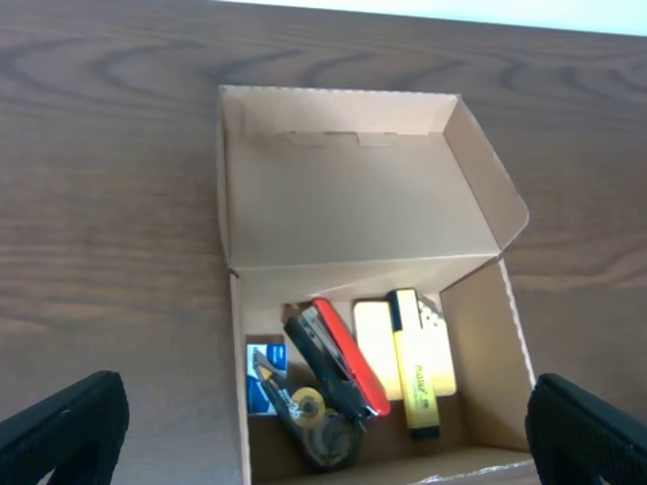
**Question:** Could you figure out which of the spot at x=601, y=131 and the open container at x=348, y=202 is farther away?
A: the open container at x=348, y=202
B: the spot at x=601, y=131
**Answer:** B

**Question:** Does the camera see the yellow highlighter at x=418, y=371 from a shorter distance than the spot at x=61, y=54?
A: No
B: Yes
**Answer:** B

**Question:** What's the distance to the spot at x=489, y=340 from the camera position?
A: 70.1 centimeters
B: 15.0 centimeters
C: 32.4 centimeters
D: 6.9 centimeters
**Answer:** C

